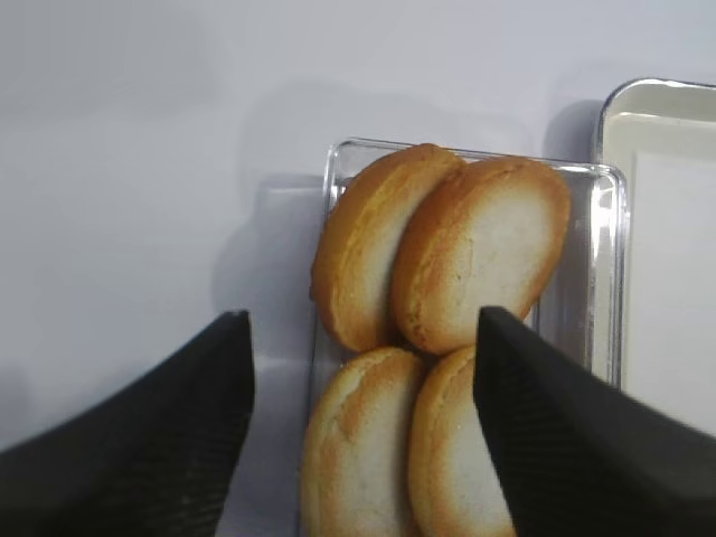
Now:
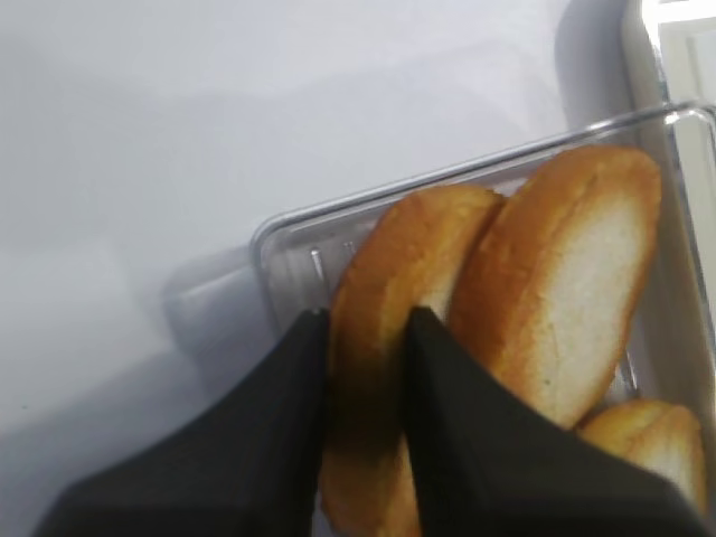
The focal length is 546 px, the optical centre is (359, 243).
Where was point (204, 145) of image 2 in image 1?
[317, 111]
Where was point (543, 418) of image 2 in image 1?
on the gripper
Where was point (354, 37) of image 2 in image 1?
[425, 83]
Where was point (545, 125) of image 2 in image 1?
hidden
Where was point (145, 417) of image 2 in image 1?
[218, 254]
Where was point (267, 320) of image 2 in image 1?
[313, 225]
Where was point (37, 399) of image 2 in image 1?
[163, 217]
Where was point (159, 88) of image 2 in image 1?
[305, 73]
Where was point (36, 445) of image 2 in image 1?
[149, 244]
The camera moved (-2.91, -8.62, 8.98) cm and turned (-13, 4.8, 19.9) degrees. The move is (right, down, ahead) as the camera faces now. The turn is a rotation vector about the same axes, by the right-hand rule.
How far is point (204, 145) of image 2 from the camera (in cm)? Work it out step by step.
In image 1: (317, 111)
Lens distortion: small
With the camera's turn undone = (317, 111) rotated by (13, -4.8, -19.9) degrees = (196, 3)
Disparity in y = 3 - 145 = -142 px
Pixels from centre = 3 - 243 = -240 px
Depth = (focal length × move down - pixels from centre × move ahead) / disparity = (546 × (-8.62) - (-240) × 8.98) / (-142) = (-4706.52 - (-2155.2)) / (-142) = -2551.32 / (-142) = 18.0 cm
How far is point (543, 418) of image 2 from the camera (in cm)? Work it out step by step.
In image 1: it moves with the camera, so can't triangulate
Depth by eye ≈ 7.5 cm
